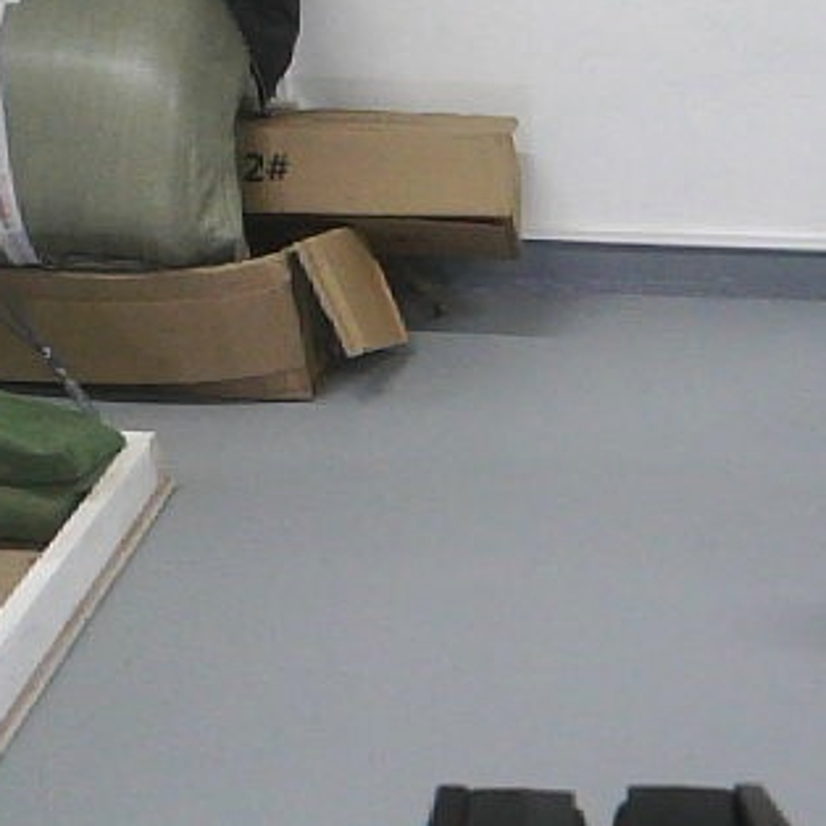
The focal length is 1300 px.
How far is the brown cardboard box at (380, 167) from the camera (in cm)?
229.1
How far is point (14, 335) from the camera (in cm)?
218.1
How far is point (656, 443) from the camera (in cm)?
214.9
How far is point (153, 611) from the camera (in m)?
1.719
